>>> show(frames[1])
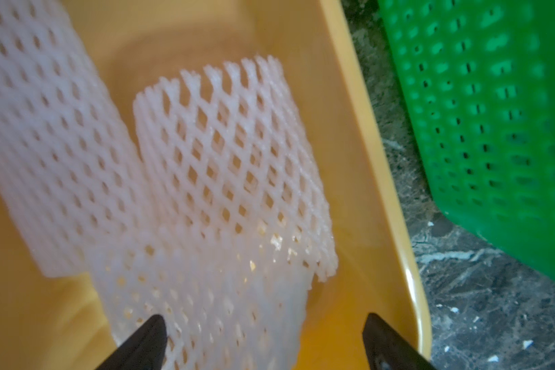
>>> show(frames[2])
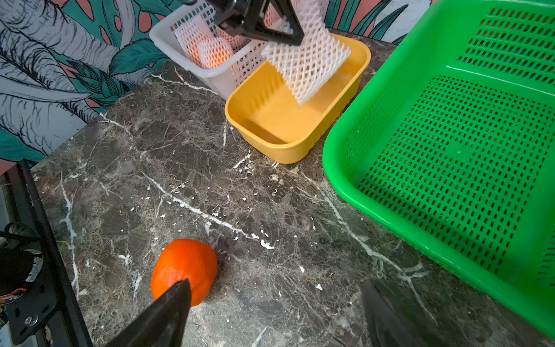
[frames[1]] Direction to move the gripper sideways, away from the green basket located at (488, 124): left.
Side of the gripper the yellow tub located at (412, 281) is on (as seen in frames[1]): right
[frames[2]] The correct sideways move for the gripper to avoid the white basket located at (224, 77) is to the right.
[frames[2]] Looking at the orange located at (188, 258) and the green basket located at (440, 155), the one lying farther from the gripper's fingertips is the green basket.
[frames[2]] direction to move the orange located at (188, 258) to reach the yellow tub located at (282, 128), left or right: right
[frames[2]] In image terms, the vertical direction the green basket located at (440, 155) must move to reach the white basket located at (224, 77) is up.
